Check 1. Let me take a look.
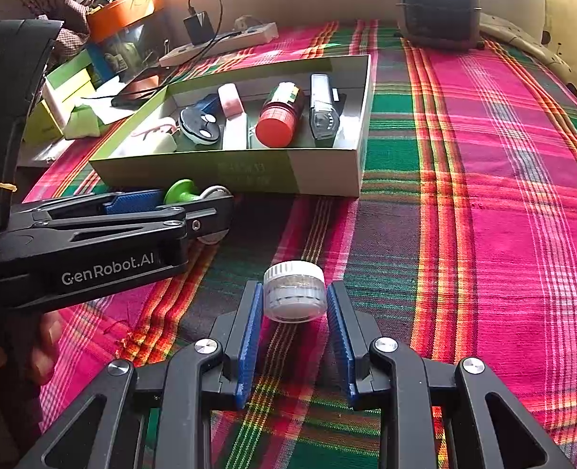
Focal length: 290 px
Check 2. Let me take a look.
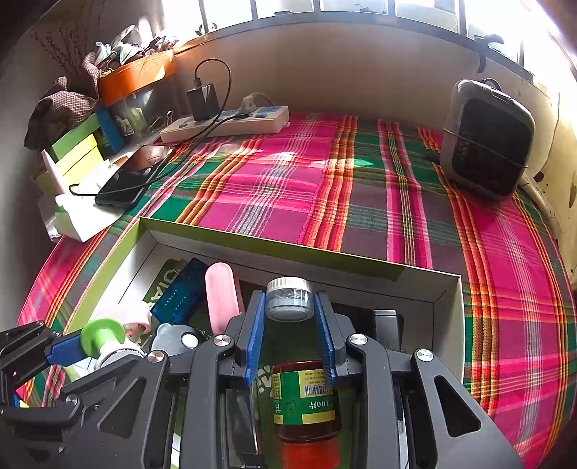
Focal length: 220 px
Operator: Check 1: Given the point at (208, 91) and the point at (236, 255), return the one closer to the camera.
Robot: The point at (236, 255)
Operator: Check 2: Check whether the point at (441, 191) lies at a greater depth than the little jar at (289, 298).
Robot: Yep
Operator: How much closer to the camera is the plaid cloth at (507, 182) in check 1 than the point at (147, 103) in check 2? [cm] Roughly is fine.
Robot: 25 cm
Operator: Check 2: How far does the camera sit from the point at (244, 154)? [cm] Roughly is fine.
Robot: Roughly 27 cm
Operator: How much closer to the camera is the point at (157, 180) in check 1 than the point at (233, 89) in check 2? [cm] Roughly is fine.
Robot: 20 cm
